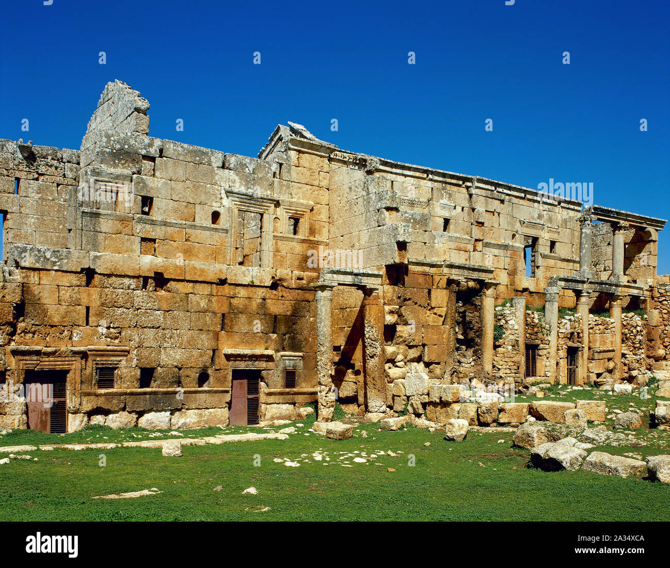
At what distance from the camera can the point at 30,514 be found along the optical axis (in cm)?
743

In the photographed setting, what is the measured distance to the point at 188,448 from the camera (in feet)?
41.1

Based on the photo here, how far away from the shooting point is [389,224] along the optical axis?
54.4 ft

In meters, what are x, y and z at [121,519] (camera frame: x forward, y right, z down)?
(7.21, -2.47, 2.72)

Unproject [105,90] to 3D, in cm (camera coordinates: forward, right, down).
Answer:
(1767, -650, -550)

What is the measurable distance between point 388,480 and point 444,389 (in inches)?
214

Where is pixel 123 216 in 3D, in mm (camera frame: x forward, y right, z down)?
(15312, -5199, -1659)

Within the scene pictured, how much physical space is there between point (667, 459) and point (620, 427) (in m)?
3.89

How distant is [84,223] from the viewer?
1480 cm

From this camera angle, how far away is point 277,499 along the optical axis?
859cm

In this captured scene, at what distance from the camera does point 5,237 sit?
1524 cm

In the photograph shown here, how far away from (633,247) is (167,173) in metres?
22.2

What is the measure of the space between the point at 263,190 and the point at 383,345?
560 cm

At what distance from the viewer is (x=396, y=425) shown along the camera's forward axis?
1491cm

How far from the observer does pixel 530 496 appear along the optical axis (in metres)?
8.64

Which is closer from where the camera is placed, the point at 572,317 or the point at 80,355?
the point at 80,355

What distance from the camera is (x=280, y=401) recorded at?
677 inches

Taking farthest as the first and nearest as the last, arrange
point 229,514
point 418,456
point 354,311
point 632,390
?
point 632,390 > point 354,311 > point 418,456 > point 229,514

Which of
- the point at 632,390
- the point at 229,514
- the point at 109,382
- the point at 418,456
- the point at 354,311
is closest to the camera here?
the point at 229,514

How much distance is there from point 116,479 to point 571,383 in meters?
19.8

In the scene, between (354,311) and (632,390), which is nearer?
(354,311)

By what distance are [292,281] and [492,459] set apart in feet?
27.0

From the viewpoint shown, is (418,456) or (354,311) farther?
(354,311)
